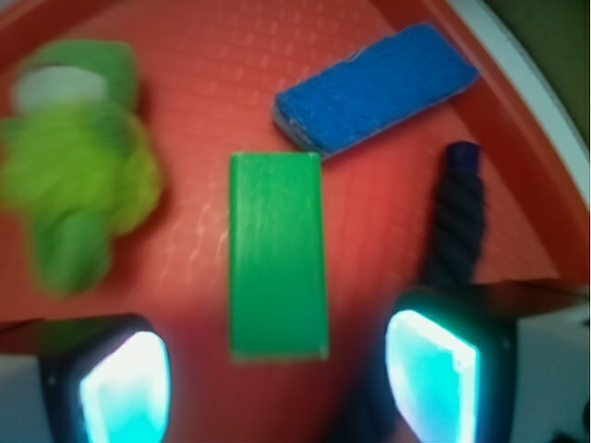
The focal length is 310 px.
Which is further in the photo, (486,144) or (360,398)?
(486,144)

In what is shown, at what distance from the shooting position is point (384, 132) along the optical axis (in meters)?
0.12

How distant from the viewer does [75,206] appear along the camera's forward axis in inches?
2.94

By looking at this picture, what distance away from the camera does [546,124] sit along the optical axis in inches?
5.32

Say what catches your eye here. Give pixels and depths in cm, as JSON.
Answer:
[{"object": "green block", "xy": [277, 255], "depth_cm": 9.1}]

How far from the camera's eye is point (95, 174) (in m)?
0.08

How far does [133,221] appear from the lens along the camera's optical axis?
0.09 metres

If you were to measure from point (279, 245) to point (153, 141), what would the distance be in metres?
0.06

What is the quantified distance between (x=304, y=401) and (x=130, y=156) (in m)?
0.09

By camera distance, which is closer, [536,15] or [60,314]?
[60,314]

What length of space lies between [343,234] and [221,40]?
0.09 metres

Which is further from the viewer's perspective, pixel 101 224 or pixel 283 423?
pixel 283 423

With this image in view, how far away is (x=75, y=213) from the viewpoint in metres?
0.07

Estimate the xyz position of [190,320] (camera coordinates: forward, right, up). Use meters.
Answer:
(0.099, -0.030, -0.031)

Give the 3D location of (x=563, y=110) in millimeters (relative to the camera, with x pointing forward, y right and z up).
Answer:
(138, 143, 59)

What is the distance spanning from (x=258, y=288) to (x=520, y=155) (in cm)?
11.1

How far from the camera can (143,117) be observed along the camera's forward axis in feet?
0.35

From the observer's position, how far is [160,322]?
0.322 ft
